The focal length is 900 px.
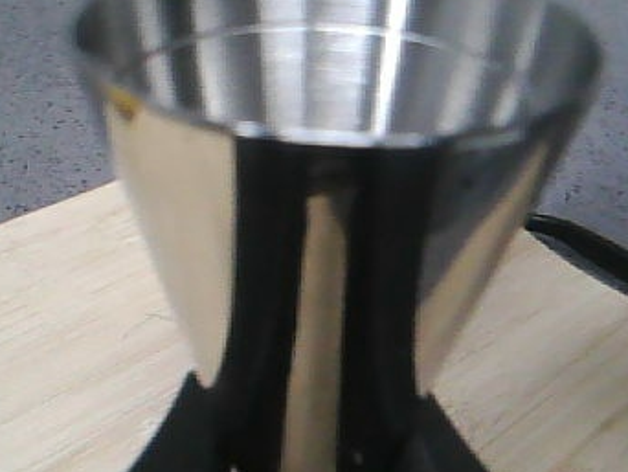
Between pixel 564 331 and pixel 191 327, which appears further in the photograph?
pixel 564 331

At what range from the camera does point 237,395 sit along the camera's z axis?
0.086m

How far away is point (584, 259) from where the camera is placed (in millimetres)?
327

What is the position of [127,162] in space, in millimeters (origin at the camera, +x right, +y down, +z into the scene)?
(-16, -6, 78)

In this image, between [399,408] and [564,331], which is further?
[564,331]

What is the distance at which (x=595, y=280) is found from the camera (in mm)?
298

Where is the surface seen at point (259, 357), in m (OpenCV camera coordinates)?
(-0.005, 0.011, 0.081)

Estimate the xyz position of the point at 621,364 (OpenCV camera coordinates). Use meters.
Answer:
(0.089, 0.037, 0.268)

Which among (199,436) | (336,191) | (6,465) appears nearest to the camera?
(336,191)

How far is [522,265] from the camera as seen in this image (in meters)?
0.302

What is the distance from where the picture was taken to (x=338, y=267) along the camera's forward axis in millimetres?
72

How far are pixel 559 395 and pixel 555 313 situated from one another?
35 millimetres

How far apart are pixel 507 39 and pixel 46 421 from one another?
0.175 meters

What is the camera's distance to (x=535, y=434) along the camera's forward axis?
244 millimetres

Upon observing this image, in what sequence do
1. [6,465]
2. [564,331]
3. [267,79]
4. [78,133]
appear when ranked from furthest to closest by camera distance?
[78,133]
[564,331]
[6,465]
[267,79]

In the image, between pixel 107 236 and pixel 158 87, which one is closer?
pixel 158 87

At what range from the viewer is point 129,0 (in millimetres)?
101

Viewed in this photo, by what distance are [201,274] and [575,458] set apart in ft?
0.610

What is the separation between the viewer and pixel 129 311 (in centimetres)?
27.1

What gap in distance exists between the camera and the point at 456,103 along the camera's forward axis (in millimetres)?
106

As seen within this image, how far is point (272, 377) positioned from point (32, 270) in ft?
0.714

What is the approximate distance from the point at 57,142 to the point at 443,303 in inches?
12.66
